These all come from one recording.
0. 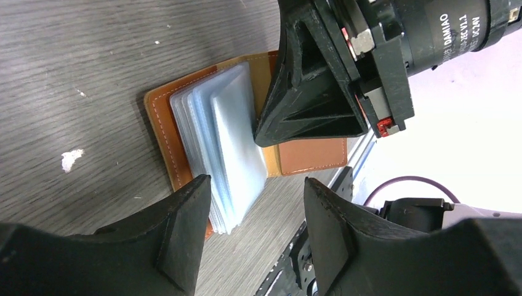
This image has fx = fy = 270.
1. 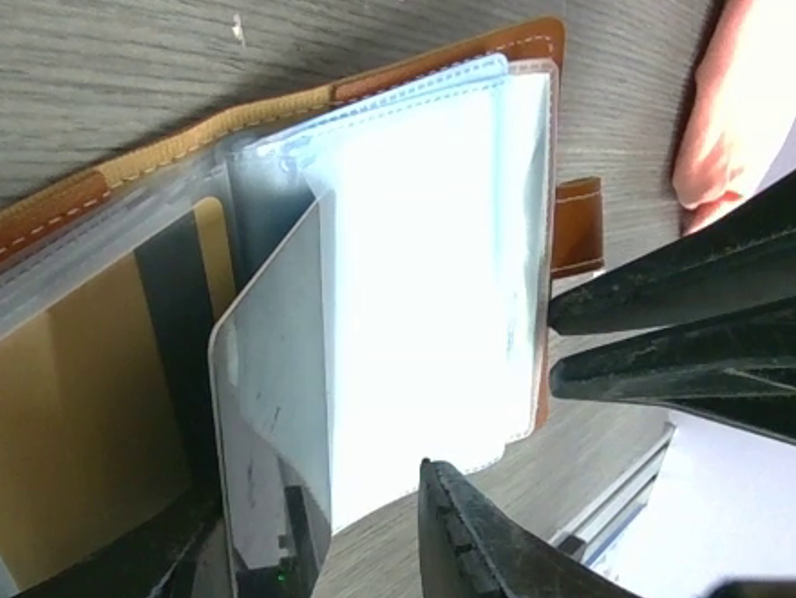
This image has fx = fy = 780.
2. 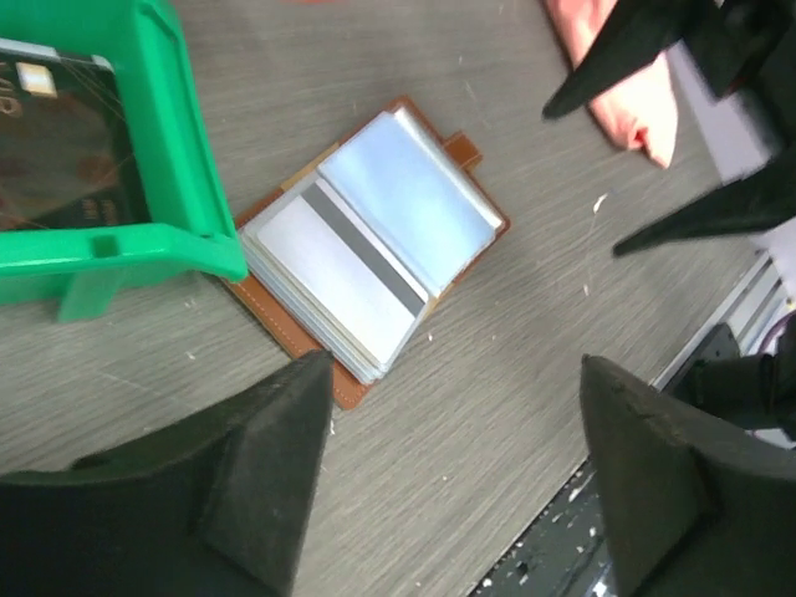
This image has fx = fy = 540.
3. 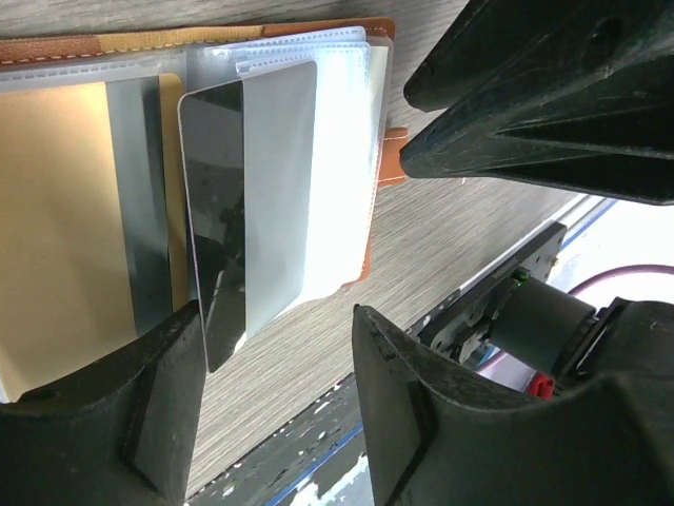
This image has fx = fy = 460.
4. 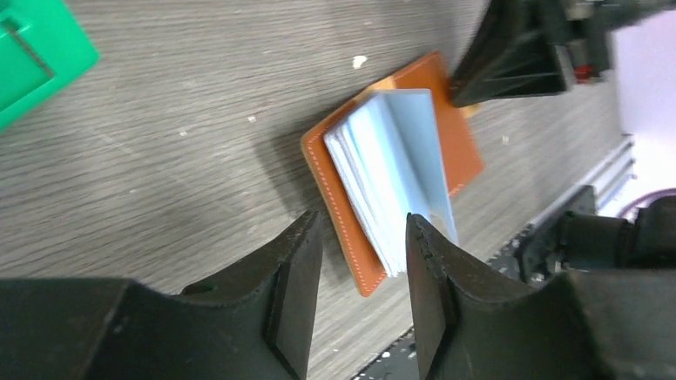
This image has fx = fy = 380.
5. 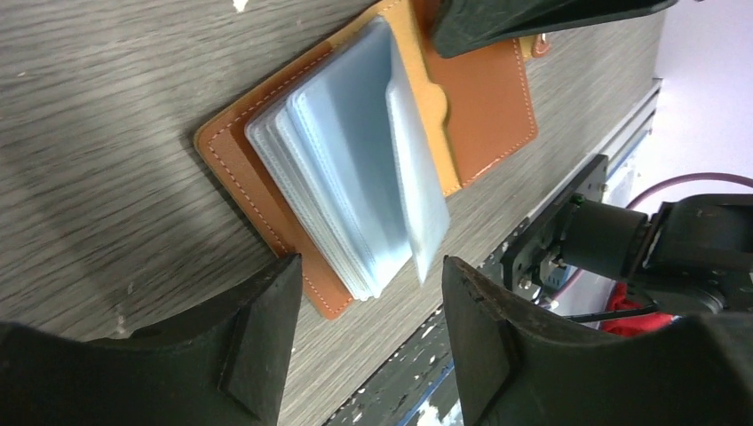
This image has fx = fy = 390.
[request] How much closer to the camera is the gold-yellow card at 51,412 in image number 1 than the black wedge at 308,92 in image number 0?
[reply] 4.4 centimeters
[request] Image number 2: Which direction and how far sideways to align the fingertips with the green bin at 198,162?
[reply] 10.4 centimeters left
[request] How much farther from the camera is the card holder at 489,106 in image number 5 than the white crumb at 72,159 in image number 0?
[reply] 8.5 centimeters
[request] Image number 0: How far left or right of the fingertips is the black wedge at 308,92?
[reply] 2.9 centimeters right
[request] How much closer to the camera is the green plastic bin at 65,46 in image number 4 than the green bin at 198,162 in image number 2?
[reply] 9.9 centimeters
